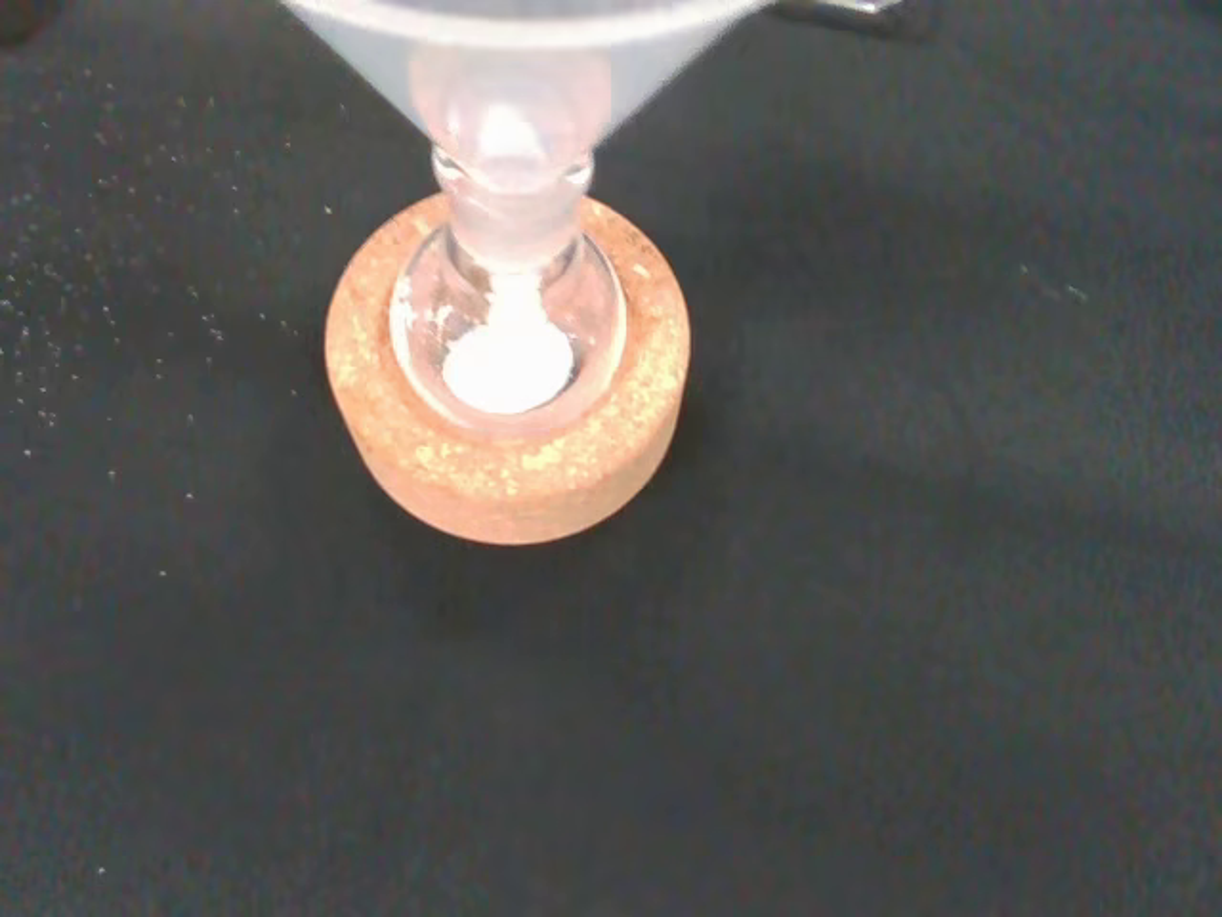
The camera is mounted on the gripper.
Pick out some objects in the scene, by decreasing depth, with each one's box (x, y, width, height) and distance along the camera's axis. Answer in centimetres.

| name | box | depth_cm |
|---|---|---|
| white powder | [443, 275, 132, 140] | 24.2 |
| round-bottom glass flask | [390, 149, 236, 288] | 23.5 |
| clear plastic funnel | [284, 0, 482, 436] | 23.4 |

